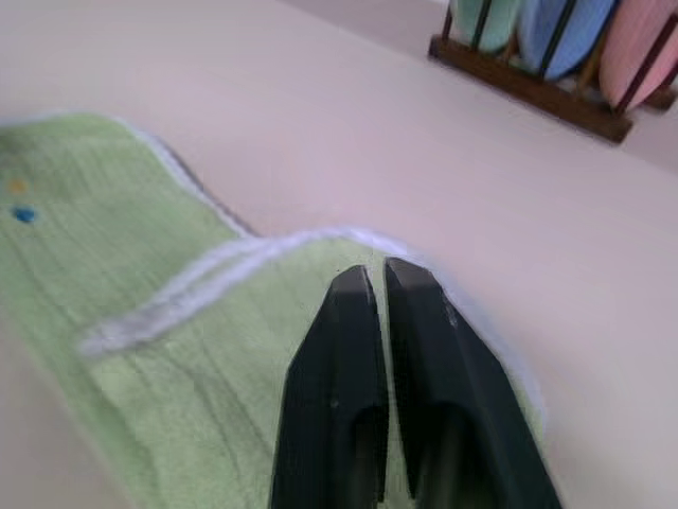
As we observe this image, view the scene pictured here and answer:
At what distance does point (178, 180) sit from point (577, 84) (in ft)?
1.04

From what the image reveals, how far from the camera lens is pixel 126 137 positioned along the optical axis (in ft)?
0.87

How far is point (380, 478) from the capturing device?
0.07m

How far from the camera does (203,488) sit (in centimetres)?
12.8

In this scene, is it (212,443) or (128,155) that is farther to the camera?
(128,155)

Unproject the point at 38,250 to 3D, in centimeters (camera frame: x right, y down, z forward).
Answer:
(-13.7, -0.2, 19.2)

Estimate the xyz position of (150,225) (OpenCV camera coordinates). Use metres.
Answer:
(-0.092, -0.015, 0.211)

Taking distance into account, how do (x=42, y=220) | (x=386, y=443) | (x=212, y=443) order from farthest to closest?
(x=42, y=220), (x=212, y=443), (x=386, y=443)

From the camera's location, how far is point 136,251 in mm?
195

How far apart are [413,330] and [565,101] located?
0.35m

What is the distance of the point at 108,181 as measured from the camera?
0.23 meters

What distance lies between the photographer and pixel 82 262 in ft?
0.62

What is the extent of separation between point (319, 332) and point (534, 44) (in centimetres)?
38.0

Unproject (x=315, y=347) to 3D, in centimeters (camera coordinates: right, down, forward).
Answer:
(-0.3, 1.5, 6.9)

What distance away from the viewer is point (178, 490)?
0.421 ft

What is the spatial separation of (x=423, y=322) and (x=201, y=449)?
0.10 meters

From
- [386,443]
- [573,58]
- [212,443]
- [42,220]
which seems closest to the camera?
[386,443]

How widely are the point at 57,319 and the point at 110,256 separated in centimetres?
3.6

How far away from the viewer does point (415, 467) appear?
0.07 meters

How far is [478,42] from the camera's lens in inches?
14.98

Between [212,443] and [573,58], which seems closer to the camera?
[212,443]

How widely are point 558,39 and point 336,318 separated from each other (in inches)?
14.36

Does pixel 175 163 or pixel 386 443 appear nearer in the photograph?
pixel 386 443
